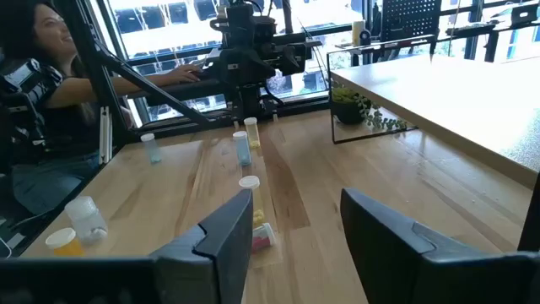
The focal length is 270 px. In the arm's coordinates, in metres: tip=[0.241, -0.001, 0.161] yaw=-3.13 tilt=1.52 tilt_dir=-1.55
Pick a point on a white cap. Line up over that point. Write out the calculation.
White cap: at (62, 236)
Going straight down, the gripper lands: below the image
Gap right in the image ≈ -0.267 m
Gap up in the image ≈ 0.147 m
Image right, in the arm's axes = (cos(yaw), sin(yaw)) = (cos(-3.13), sin(-3.13)) = (-1.000, -0.012)
Image up, in the arm's axes = (-sin(yaw), cos(yaw)) = (0.012, -1.000)
Move = gap right × image right + gap up × image up = -0.267 × (-1.000, -0.012) + 0.147 × (0.012, -1.000) = (0.269, -0.144) m
New position = tip + move = (0.241, -0.001) + (0.269, -0.144) = (0.510, -0.145) m
Length of the move = √(0.269² + (-0.144)²) = 0.305 m
Lined up already (within 0.02 m)? 0.305 ≥ 0.02, so no
